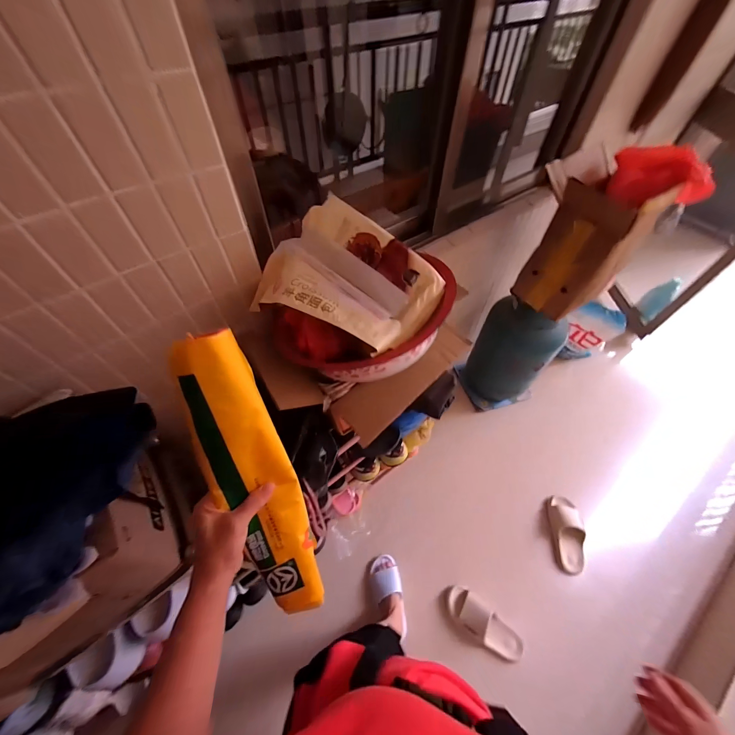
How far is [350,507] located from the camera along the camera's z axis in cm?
103.8

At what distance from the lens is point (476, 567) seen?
4.008ft

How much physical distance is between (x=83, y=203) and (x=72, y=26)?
163 mm

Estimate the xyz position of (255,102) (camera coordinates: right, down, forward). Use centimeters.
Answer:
(-62.2, -147.1, 173.0)

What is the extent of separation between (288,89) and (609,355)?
230.9 centimetres

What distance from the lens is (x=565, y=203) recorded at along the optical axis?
0.767 m

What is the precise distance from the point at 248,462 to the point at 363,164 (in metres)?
2.469

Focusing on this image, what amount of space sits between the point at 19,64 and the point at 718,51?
2.065 m

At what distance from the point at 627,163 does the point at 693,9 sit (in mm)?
494

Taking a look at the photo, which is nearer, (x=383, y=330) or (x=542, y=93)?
(x=383, y=330)

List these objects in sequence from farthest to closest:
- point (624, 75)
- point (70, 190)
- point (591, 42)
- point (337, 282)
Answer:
point (624, 75) > point (591, 42) > point (337, 282) > point (70, 190)

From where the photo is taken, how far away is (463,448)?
142.7 cm

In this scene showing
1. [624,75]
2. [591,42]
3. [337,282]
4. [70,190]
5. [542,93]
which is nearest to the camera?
[70,190]

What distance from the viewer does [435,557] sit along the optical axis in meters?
1.254

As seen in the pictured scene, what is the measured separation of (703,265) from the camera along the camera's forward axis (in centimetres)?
138.1

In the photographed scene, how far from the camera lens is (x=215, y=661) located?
0.322m

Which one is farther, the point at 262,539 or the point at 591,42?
the point at 591,42

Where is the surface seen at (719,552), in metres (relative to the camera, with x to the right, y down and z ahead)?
(1.353, 0.710, 1.199)

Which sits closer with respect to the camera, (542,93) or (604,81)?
(604,81)

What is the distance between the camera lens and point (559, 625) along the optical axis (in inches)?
41.82

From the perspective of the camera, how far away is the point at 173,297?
0.521 m

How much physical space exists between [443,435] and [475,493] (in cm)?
27.4

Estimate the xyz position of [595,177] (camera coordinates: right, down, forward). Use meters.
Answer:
(0.640, -0.535, 0.877)
